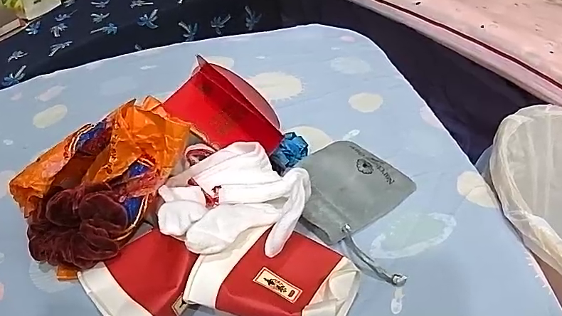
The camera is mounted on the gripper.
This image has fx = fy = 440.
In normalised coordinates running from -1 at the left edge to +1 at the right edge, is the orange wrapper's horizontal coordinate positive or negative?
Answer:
Negative
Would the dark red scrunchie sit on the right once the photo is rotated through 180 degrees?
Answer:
Yes
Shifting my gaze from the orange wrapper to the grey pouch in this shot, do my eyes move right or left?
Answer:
Right
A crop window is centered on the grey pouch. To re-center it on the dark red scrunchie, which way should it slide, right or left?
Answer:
Left
